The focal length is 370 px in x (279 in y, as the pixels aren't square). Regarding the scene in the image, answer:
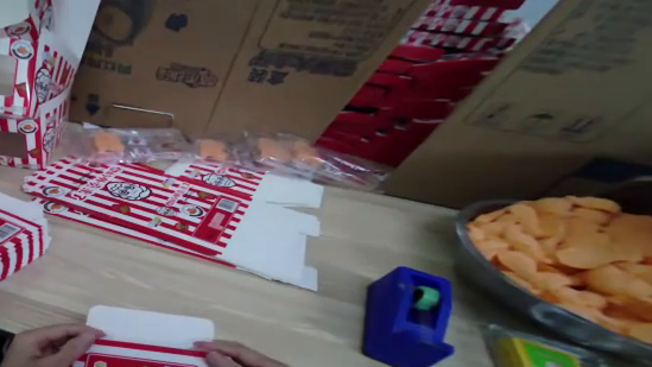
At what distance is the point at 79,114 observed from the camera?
29.54 inches

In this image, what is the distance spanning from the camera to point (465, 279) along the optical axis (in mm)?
735

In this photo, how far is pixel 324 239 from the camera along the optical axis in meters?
0.690

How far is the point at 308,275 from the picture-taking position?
0.593m

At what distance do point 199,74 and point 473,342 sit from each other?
0.677m

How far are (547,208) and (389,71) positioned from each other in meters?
0.410

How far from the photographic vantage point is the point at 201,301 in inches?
17.99

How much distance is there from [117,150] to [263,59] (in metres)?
0.318

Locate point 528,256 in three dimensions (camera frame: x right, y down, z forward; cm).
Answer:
(24.1, 13.9, 71.5)

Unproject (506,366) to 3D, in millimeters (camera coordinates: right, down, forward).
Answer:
(191, 286, 577)

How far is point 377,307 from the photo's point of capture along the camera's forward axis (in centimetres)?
55.5

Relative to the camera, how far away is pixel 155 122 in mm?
788

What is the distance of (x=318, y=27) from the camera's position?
2.365 ft

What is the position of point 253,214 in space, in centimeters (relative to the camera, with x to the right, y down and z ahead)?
(-9.9, 6.2, 66.8)

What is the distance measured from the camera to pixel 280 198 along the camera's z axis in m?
0.748
